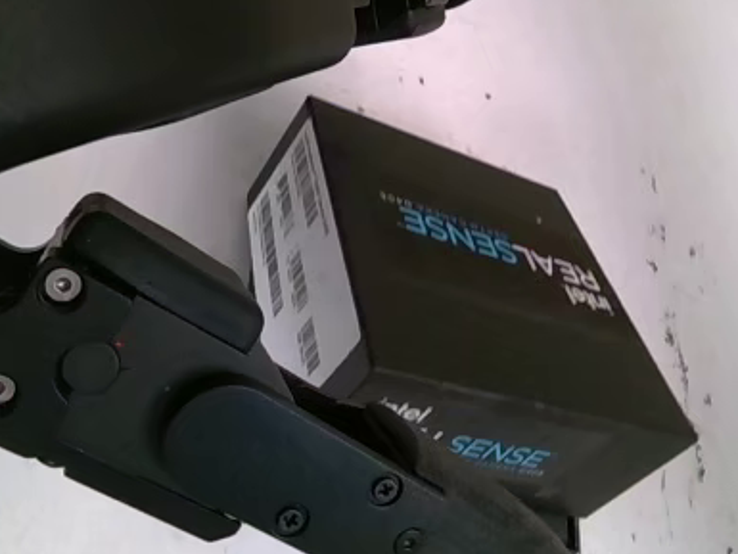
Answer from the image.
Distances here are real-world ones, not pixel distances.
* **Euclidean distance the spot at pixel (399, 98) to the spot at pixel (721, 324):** 17.2 centimeters
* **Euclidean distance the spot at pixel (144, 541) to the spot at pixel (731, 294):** 26.8 centimeters
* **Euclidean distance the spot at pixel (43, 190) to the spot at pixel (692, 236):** 26.9 centimeters
